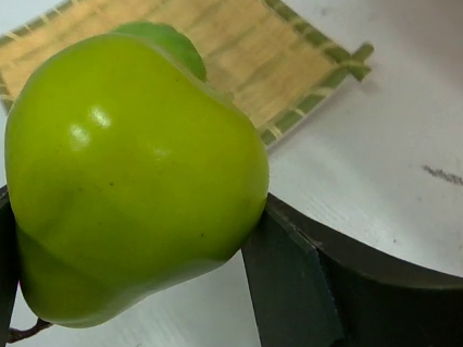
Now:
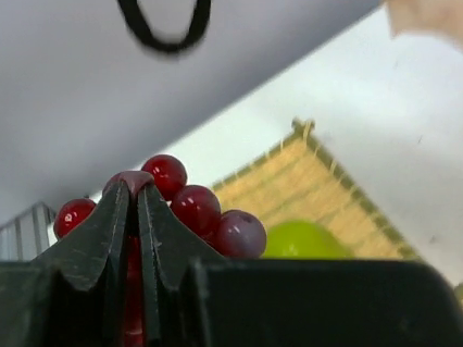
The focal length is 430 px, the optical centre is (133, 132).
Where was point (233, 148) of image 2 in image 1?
out of view
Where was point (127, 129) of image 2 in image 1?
out of view
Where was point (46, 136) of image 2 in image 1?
out of view
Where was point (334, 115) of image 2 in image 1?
out of view
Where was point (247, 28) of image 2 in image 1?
out of view
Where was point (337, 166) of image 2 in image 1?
out of view
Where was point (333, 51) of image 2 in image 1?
out of view
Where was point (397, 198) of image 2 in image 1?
out of view
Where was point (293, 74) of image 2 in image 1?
out of view
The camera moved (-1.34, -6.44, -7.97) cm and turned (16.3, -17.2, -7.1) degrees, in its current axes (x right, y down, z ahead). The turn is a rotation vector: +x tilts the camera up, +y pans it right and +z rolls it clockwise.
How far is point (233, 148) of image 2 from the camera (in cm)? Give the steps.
Match in image 1: out of view, so can't triangulate
Depth by eye ≈ 49.7 cm
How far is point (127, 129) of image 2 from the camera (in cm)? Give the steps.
Match in image 1: out of view, so can't triangulate
Depth by eye ≈ 60.6 cm
